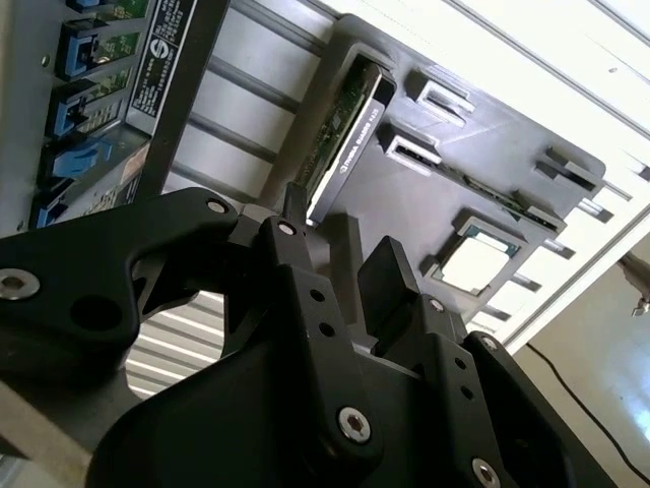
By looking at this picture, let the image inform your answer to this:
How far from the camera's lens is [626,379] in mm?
1822

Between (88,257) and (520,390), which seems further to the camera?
(520,390)

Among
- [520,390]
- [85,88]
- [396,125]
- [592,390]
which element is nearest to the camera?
[520,390]

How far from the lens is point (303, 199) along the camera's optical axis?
0.139 metres

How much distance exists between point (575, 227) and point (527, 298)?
75 mm

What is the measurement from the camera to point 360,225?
1.010 ft

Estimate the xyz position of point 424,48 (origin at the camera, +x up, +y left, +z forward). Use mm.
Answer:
(121, -62, 248)

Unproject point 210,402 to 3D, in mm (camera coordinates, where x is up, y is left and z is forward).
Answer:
(-25, 18, 62)

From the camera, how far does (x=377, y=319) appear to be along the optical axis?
0.133 metres

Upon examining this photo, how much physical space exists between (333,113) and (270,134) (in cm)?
6.2

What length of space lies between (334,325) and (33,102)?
4.19 inches

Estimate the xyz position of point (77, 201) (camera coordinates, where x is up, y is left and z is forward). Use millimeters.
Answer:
(19, 112, 181)

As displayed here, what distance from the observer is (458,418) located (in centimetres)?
7.5

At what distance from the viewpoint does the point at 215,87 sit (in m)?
0.261

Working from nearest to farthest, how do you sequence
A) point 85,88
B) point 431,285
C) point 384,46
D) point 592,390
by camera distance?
point 85,88 < point 384,46 < point 431,285 < point 592,390

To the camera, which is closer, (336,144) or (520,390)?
(520,390)

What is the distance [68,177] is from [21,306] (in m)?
0.111

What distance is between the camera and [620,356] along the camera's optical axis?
1741mm

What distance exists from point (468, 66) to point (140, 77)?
20.3 centimetres

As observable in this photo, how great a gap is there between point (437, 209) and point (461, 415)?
0.241m

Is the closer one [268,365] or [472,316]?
[268,365]

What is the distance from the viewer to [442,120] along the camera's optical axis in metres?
0.267

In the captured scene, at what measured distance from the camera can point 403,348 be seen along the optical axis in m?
0.111
